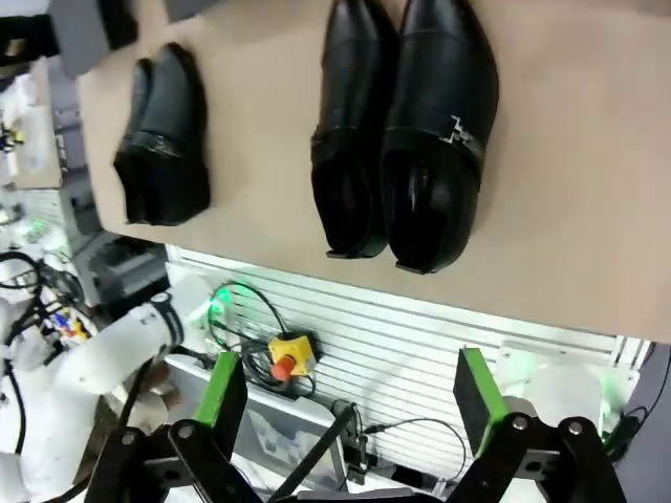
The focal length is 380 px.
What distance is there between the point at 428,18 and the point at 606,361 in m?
0.505

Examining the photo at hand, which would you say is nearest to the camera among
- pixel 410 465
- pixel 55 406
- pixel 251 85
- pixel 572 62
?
pixel 572 62

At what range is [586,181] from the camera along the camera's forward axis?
0.934ft

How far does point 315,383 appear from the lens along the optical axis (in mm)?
813

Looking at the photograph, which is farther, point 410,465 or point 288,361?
point 410,465

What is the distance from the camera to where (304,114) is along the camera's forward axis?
41.6 cm

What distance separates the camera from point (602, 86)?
24.5cm

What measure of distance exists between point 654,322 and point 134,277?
2201 millimetres

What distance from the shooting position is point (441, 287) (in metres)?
0.406

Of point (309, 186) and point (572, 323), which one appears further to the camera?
point (309, 186)

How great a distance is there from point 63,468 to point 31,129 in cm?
159.5

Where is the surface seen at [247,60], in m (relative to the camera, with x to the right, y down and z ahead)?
(-0.112, -0.252, 0.427)

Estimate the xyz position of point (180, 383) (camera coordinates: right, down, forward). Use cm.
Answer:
(-48.5, 38.7, 107.5)

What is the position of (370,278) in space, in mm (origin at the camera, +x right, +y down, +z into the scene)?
(41, 23, 451)

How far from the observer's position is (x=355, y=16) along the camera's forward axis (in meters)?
0.301

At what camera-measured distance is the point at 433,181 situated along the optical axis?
282 mm

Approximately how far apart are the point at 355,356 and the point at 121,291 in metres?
1.698

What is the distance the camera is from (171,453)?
8.8cm

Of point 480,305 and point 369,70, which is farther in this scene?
point 480,305

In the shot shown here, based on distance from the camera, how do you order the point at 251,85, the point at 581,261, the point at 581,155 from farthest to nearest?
1. the point at 251,85
2. the point at 581,261
3. the point at 581,155

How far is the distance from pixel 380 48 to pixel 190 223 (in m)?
0.437

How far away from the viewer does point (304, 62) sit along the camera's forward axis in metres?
0.390

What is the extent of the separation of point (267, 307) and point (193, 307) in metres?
0.182
